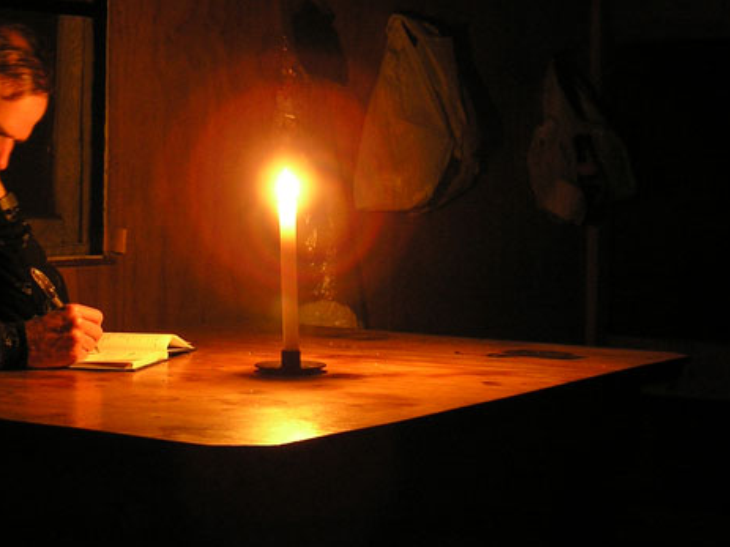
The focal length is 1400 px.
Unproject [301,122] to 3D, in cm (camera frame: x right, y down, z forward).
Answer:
(-19, -47, 431)

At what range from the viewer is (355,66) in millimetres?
4578

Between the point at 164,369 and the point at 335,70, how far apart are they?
7.38 ft

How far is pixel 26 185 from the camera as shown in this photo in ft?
11.2

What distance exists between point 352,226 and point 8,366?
2492 mm

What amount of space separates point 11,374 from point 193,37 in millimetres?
1853

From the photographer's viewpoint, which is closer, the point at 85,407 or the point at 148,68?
the point at 85,407

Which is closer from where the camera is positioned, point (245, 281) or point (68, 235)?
point (68, 235)

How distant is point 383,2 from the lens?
4.72 m

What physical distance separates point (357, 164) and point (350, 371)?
2.22 meters

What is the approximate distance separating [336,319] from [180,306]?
52 cm

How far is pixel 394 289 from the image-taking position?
16.2 feet

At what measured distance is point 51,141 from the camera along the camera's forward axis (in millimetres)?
3436

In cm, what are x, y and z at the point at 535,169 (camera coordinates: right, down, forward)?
(65, -40, 538)

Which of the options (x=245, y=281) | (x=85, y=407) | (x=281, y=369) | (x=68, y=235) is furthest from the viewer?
(x=245, y=281)

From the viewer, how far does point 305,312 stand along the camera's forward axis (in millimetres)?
4076

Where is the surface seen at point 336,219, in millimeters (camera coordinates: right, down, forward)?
(-92, -173, 4523)

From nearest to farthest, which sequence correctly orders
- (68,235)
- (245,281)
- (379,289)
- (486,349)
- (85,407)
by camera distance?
1. (85,407)
2. (486,349)
3. (68,235)
4. (245,281)
5. (379,289)

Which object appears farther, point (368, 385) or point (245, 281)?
point (245, 281)

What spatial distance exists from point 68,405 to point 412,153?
2.67m

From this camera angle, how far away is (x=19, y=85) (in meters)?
2.65

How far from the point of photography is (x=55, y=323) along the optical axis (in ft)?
7.59

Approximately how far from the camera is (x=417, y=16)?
4.55m
